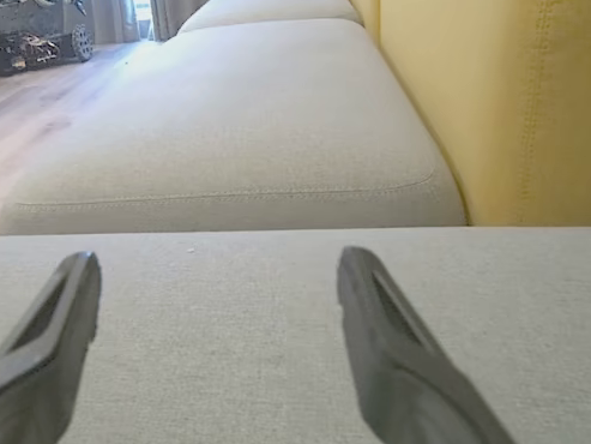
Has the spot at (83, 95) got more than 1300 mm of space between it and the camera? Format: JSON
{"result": true}
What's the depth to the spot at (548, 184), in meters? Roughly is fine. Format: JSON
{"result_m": 0.60}
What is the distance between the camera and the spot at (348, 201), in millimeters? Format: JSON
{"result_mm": 656}
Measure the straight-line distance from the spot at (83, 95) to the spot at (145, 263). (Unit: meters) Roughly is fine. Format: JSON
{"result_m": 2.33}
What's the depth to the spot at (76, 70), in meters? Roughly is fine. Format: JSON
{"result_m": 3.05}
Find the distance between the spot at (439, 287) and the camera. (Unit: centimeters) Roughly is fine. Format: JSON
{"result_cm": 39}
